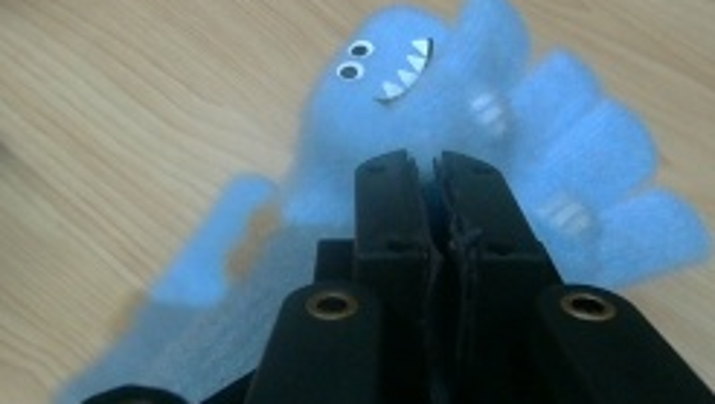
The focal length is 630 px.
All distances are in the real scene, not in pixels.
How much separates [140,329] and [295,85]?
12.0 cm

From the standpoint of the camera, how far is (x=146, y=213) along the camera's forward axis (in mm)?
239

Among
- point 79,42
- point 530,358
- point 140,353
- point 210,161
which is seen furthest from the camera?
point 79,42

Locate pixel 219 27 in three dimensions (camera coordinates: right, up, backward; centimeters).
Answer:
(-6.4, 8.1, -29.1)

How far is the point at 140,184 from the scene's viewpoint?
0.245 m

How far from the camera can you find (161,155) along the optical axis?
253mm

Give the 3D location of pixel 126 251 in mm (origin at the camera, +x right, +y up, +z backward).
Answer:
(-84, -18, -231)

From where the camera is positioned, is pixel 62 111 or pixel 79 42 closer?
pixel 62 111

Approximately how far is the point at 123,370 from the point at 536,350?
0.169 meters

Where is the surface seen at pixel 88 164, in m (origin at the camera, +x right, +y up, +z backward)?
(-0.107, 0.015, -0.250)

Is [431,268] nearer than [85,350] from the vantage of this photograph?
Yes

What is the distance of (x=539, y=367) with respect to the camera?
7.2cm

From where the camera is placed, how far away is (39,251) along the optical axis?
0.754 ft

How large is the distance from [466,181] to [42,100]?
0.231 metres

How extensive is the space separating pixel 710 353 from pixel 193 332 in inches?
6.83

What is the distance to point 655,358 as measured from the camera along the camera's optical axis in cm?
6.3

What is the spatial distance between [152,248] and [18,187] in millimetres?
62

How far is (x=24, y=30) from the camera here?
0.287 meters

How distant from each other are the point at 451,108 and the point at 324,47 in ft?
0.522

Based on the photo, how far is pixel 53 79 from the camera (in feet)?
0.894

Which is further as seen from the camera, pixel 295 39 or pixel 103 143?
pixel 295 39

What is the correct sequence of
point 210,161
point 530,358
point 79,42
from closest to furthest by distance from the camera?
point 530,358 → point 210,161 → point 79,42

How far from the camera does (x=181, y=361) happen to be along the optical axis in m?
0.199
